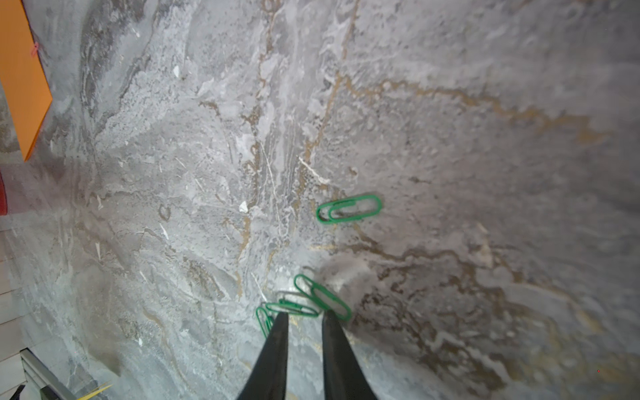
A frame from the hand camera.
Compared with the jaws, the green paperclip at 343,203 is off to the right.
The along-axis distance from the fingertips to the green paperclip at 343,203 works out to 1.9 centimetres.
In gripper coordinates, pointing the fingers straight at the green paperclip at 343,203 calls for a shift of 1.4 centimetres to the right and 4.4 centimetres up.
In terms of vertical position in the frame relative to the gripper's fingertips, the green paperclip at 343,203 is further up.
